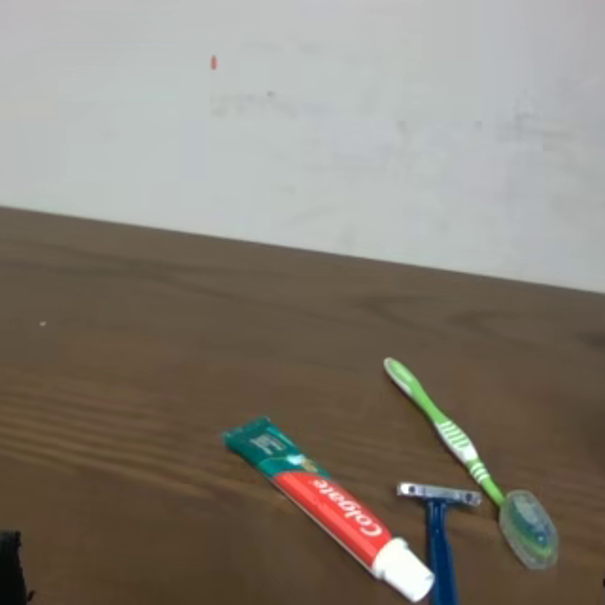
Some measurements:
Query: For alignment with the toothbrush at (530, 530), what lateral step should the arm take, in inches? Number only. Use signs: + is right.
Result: +4.5
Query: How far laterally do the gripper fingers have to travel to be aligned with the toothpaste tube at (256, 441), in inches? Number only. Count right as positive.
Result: -1.1
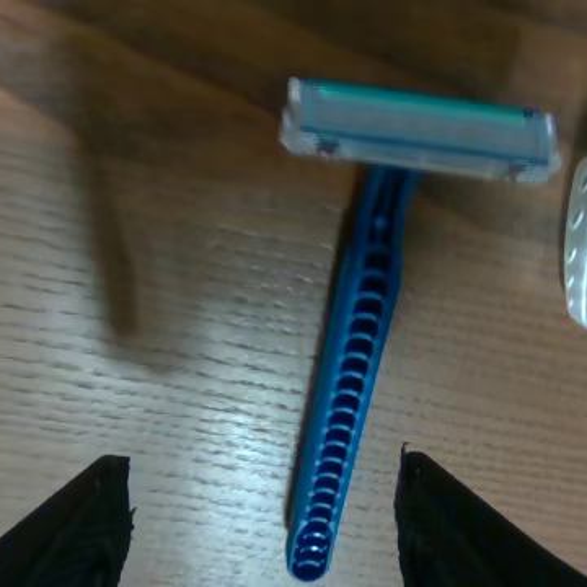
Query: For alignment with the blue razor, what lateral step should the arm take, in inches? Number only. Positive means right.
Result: +1.0
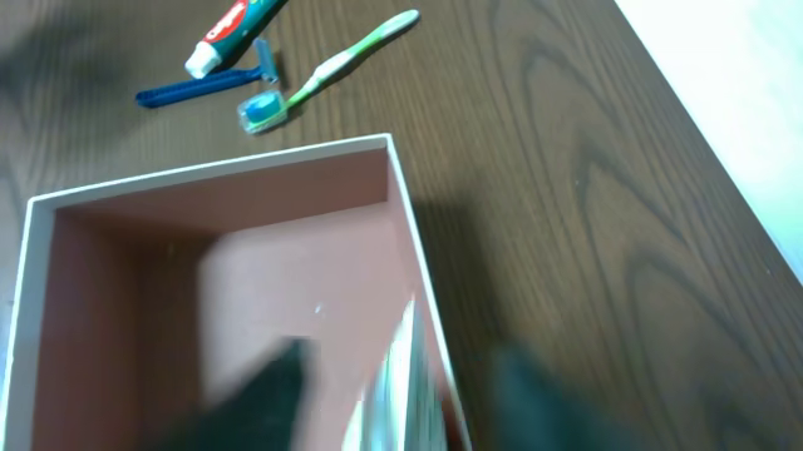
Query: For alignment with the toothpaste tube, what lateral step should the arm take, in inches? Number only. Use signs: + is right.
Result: -6.0
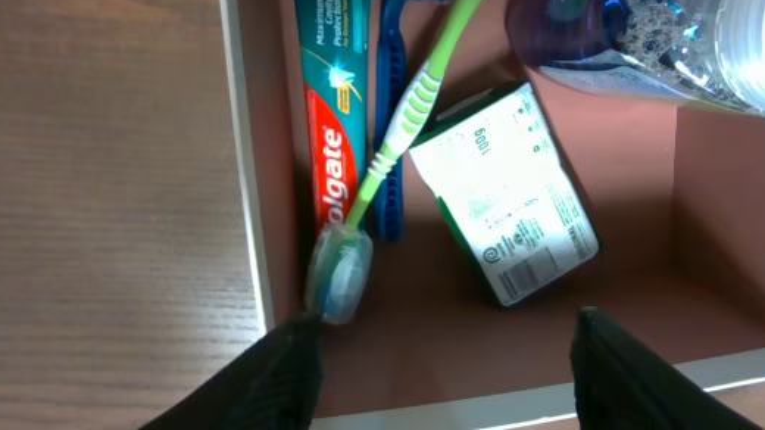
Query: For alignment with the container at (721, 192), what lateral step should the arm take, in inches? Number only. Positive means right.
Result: +5.0
